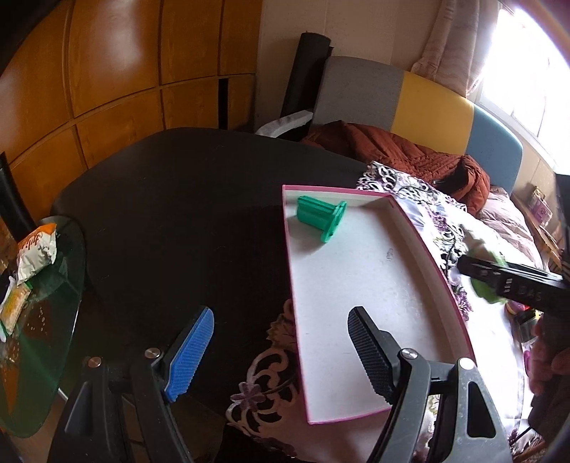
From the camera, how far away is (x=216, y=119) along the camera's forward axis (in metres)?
1.010

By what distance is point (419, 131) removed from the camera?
0.730m

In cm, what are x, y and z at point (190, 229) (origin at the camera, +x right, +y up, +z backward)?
(-12.5, 2.7, -28.7)

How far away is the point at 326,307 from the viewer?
21.6 centimetres

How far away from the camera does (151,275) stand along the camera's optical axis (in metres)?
0.232

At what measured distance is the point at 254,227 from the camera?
29.6 centimetres

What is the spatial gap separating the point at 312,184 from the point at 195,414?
15.16 inches

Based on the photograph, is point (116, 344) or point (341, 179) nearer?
point (116, 344)

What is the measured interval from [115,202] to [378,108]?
3.394 ft

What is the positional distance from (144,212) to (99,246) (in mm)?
95

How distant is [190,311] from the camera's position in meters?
0.206

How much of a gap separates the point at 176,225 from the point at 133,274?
97 millimetres

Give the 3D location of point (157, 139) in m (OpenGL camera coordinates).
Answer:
(-0.391, 0.349, -0.555)

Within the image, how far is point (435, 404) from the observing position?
0.460 feet

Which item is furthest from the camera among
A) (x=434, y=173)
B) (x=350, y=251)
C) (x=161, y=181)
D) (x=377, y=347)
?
(x=434, y=173)

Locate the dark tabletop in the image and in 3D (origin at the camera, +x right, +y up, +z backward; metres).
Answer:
[171,221], at (-0.162, 0.041, -0.297)

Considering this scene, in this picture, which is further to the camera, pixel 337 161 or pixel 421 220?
pixel 337 161

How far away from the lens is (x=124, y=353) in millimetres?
165
